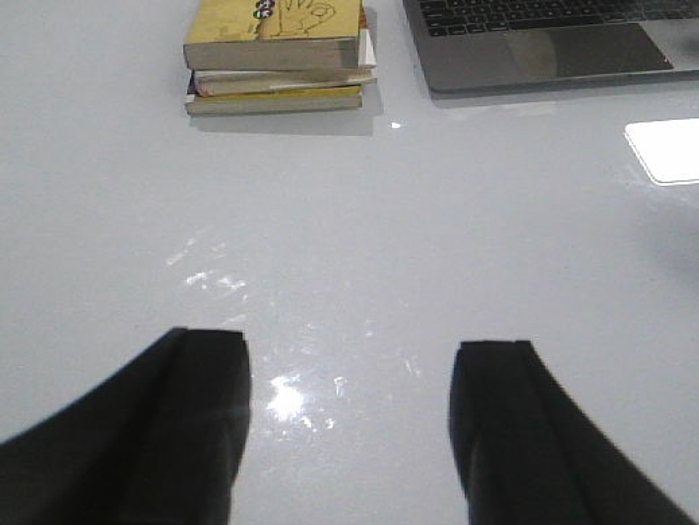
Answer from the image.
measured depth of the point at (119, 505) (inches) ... 3.1
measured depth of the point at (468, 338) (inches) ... 16.0
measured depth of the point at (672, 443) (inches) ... 14.2
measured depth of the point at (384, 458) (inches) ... 14.2
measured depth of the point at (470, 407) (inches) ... 3.8
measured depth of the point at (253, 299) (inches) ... 17.1
